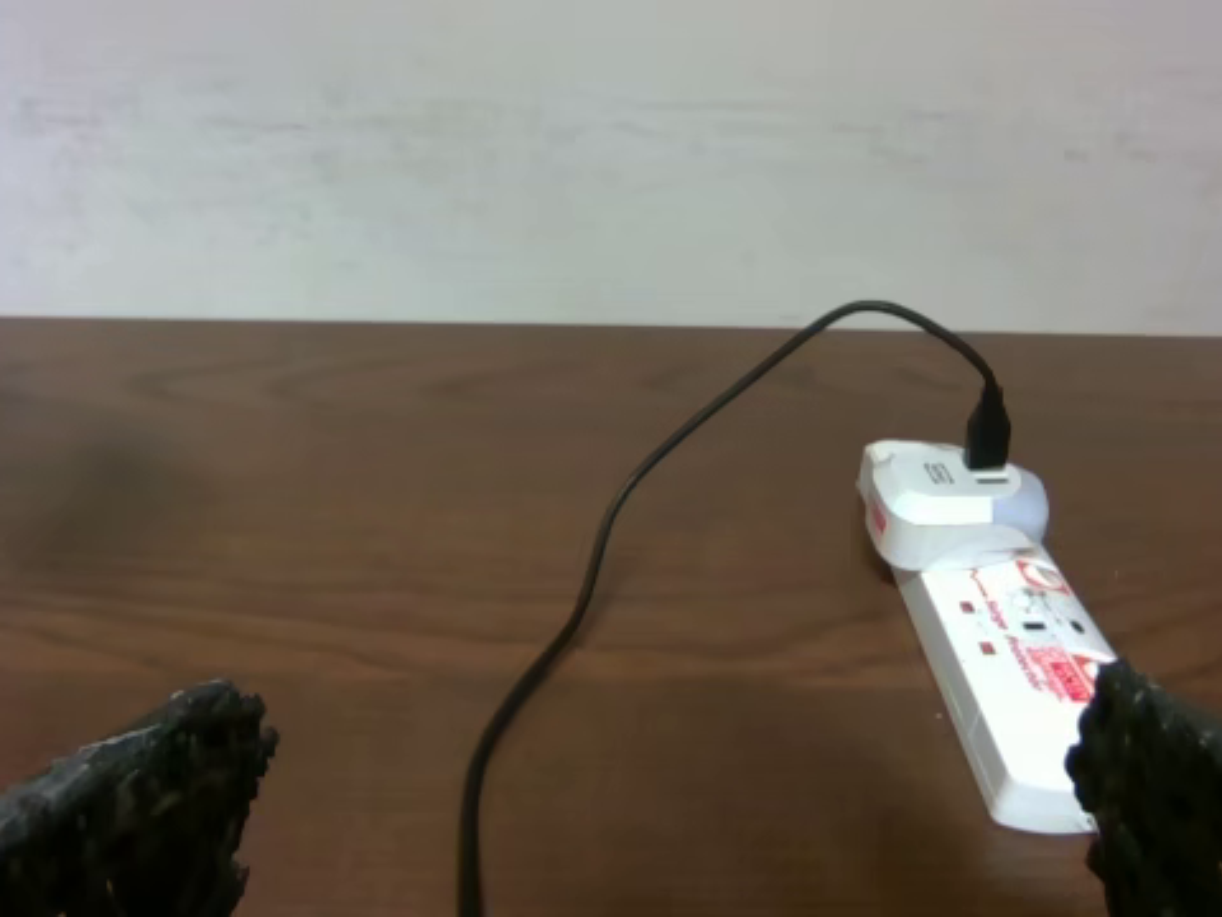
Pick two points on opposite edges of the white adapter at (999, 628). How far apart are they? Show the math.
Physical size ≈ 6.0 cm
Edges: (929, 659), (1074, 596)
Size in pixels = √((1074 - 929)² + (659 - 596)²) = 158 px
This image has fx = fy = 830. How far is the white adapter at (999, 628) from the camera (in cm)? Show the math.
Depth = focal length × physical size / size in pixels = 830 × 6.0 / 158 = 31.5 cm
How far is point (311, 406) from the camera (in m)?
0.507
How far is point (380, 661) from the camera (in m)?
0.327
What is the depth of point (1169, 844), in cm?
8.2
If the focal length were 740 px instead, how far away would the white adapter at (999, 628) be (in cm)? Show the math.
Depth = focal length × physical size / size in pixels = 740 × 6.0 / 158 = 28.1 cm
